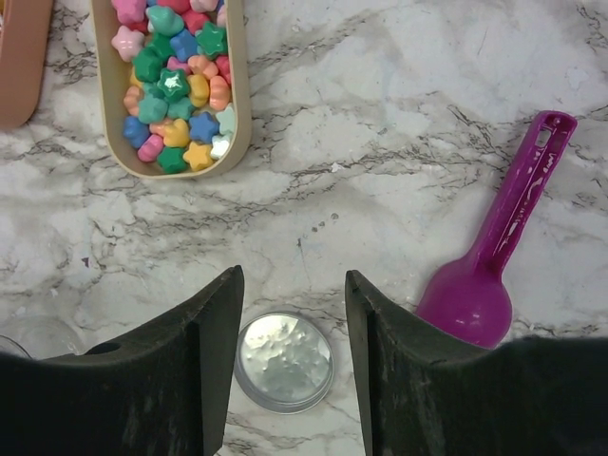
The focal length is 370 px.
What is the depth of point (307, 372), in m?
0.309
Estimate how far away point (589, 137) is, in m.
0.259
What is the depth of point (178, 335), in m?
0.083
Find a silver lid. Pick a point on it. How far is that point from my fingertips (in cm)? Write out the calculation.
Where the fingertips would meet: pixel (292, 279), depth ≈ 14.9 cm
Silver lid: pixel (283, 370), depth ≈ 31.2 cm
Ahead = object depth - fingertip depth = 31.2 - 14.9 = 16.3 cm
Right of the fingertips ≈ -1.4 cm
Down from the fingertips ≈ 9.8 cm
Distance = sqrt(ahead^2 + right^2 + down^2) = sqrt(16.3^2 + (-1.4)^2 + 9.8^2) = 19.1 cm
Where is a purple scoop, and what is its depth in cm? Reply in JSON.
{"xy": [465, 301], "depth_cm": 24.9}
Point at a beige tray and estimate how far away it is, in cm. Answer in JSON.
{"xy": [112, 68], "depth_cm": 27.2}
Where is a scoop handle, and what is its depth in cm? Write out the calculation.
Pixel: (539, 154)
Edge pixels: (482, 267), (560, 112)
Size in the image = sqrt((560 - 482)^2 + (267 - 112)^2) = 174 px
Real size ≈ 11.0 cm
Distance from the camera = focal length * real size / size in the image = 370 * 11.0 / 174 = 23.4 cm
